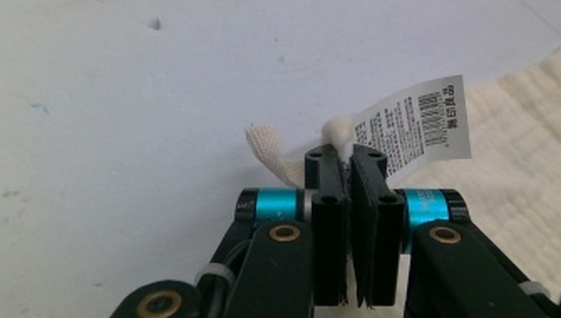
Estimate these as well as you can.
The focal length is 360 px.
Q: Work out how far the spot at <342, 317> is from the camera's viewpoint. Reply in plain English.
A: Maybe 116 mm.
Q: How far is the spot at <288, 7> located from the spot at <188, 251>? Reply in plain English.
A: They're about 127 mm apart.
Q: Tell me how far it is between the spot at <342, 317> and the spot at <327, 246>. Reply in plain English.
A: Just about 49 mm.
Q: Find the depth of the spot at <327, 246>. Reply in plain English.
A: Close to 80 mm.
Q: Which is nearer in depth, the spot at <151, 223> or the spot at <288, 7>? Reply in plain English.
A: Looks like the spot at <151, 223>.
